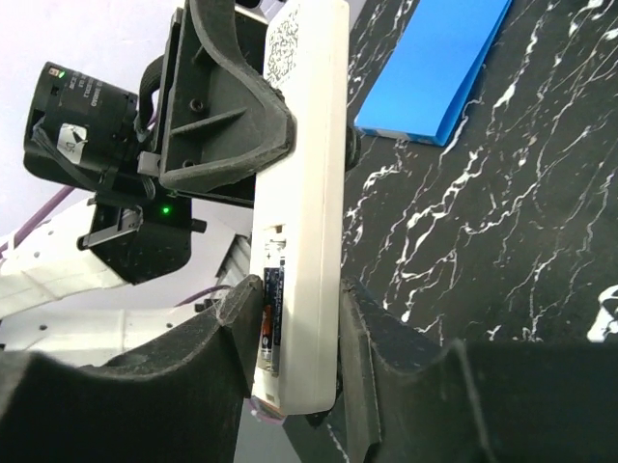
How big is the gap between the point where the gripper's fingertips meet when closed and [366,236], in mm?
389

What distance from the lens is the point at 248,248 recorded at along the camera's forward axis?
77.7 cm

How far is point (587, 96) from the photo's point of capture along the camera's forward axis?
0.36 metres

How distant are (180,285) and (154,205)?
529 millimetres

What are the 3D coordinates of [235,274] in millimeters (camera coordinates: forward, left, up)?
(781, 136, -80)

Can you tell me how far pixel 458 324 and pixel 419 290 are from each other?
0.194ft

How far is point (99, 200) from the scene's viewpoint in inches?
11.43

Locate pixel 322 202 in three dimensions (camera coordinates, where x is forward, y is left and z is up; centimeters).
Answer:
(13.9, -0.4, 1.0)

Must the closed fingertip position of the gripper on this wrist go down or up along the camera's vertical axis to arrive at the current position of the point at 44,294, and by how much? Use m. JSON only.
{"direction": "down", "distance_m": 0.033}

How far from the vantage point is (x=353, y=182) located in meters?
0.59

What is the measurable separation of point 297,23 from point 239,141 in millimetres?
48

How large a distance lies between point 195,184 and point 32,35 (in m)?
0.55

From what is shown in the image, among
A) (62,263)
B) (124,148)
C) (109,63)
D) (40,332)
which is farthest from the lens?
(109,63)

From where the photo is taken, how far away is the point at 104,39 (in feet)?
1.97

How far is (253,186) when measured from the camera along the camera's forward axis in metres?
0.21

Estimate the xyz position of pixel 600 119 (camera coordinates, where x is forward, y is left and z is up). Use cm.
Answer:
(34.5, -24.7, 9.5)

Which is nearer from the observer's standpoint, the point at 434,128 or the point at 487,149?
the point at 487,149

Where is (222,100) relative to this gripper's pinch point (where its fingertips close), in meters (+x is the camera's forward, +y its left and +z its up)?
(0.036, 0.034, 0.077)

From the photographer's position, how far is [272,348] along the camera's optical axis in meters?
0.14

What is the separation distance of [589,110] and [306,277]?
0.35 metres

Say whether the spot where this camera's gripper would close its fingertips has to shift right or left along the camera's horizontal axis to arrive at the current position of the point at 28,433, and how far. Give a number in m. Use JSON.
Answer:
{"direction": "left", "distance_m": 0.020}

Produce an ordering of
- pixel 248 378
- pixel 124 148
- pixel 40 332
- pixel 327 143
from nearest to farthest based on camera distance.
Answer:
1. pixel 248 378
2. pixel 327 143
3. pixel 124 148
4. pixel 40 332

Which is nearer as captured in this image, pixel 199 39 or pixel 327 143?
pixel 327 143

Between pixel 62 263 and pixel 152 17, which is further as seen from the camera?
pixel 152 17

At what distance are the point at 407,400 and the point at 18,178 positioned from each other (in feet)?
2.36

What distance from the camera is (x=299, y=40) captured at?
147 mm

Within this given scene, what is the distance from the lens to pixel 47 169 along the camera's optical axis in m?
0.27
